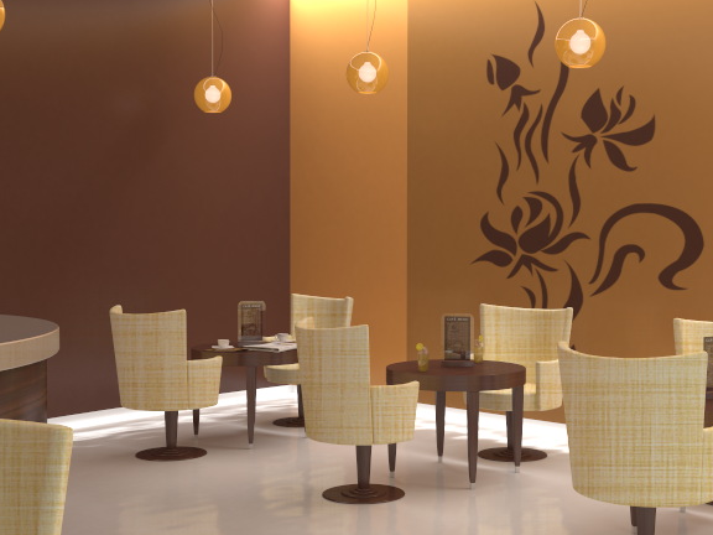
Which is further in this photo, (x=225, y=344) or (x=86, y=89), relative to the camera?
(x=86, y=89)

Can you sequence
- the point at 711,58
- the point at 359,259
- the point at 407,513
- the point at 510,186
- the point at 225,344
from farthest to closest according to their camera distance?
the point at 359,259 > the point at 510,186 > the point at 225,344 > the point at 711,58 > the point at 407,513

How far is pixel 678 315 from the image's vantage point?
7393 millimetres

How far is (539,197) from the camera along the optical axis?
325 inches

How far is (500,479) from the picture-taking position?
22.0ft

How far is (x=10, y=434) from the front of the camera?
3.07 meters

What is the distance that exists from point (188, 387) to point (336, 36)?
154 inches

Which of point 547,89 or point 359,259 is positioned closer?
point 547,89

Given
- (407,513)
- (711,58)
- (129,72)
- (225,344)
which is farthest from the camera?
(129,72)

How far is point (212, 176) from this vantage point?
9.72 m

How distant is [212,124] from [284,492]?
4.22m

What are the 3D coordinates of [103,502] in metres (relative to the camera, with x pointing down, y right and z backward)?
(1.32, -1.41, -6.28)

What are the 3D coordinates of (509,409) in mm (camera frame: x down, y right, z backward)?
(935, 1008, -7186)

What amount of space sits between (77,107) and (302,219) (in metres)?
2.39

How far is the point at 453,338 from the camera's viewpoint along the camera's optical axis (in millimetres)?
6876

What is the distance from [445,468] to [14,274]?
354cm

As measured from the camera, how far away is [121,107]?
9027 mm

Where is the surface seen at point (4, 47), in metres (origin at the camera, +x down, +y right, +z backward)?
(-1.60, -2.55, -8.18)

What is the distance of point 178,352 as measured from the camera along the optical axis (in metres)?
7.25

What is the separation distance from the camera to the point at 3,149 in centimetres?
818

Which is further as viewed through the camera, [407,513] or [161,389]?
[161,389]

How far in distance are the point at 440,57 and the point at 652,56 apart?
2.01 meters

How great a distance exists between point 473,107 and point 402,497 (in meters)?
3.60
